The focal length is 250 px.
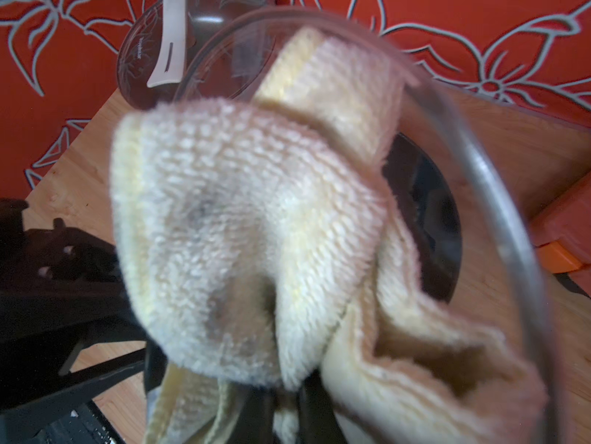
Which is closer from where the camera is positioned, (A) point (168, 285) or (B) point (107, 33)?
(A) point (168, 285)

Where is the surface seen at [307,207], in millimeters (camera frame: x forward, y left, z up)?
(59, -3, 3)

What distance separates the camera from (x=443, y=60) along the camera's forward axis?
16.99 inches

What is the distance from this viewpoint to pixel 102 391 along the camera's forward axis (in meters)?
0.117

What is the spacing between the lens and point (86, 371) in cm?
11.8

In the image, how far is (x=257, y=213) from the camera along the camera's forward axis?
6.0cm

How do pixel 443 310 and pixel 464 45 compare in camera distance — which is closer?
pixel 443 310

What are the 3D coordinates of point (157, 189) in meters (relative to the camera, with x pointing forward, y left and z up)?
(0.053, 0.030, 0.007)

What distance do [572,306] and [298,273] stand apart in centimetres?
43.7

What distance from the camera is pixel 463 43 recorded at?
394mm

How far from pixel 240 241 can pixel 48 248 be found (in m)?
0.131

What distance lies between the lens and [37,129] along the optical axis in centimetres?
51.9

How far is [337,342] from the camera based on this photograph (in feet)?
0.221

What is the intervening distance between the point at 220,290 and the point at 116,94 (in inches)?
28.04

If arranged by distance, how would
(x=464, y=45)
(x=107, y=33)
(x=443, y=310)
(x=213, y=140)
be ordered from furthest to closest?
1. (x=107, y=33)
2. (x=464, y=45)
3. (x=443, y=310)
4. (x=213, y=140)

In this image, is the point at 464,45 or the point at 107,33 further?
the point at 107,33

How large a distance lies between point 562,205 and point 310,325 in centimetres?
39.7

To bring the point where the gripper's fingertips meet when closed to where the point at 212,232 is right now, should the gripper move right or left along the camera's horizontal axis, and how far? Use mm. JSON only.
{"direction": "left", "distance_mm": 17}

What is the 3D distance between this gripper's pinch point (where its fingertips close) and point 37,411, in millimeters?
113

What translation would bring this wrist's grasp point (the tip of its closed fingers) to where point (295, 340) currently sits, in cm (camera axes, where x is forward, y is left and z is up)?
(-2.8, -0.3, 1.9)

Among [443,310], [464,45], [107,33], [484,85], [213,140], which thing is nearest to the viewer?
[213,140]

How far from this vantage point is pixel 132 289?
0.201 ft

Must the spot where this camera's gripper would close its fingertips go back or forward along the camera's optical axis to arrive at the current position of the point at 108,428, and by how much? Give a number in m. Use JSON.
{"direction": "forward", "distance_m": 0.266}

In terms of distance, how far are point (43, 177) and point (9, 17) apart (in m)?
0.276

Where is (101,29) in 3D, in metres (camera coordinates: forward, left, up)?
(0.538, 0.442, 0.408)

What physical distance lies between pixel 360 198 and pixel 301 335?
1.47 inches

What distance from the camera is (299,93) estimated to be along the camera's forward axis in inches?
2.40
